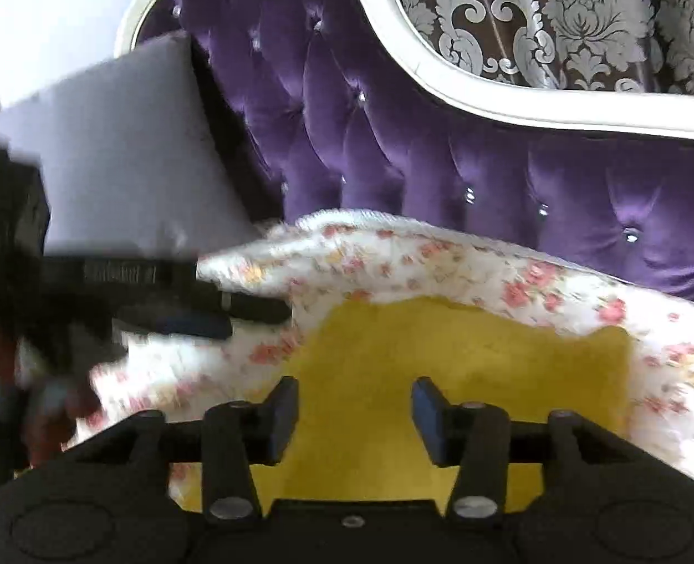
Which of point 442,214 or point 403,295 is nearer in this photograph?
point 403,295

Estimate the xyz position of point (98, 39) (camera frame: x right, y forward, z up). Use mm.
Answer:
(-475, 582, 466)

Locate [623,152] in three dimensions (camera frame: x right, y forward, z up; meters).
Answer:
(0.245, 0.293, 0.117)

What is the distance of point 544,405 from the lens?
8.95 inches

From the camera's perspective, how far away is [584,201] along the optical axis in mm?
333

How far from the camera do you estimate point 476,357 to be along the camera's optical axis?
0.27 m

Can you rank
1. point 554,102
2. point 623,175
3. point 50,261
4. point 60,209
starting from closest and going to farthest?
point 50,261
point 623,175
point 554,102
point 60,209

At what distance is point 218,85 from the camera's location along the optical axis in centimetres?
55.9

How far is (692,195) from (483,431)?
0.32m

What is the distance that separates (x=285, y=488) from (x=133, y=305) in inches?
5.45

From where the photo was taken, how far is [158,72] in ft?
1.56

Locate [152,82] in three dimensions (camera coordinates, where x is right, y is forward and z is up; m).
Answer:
(-0.265, 0.469, 0.273)

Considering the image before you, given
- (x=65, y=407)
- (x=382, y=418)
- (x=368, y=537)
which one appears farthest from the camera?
(x=382, y=418)

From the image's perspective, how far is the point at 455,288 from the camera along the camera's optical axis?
354 millimetres

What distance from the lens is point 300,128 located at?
55.6cm

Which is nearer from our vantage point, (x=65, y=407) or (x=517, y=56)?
(x=65, y=407)

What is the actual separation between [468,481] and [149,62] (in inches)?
23.97

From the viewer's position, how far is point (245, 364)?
32.9 cm

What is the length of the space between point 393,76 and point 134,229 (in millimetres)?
376

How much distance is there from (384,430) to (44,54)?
0.86m

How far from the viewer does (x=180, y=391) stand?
0.31 metres

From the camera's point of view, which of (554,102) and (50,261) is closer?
(50,261)

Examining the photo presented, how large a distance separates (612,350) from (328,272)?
0.29 metres
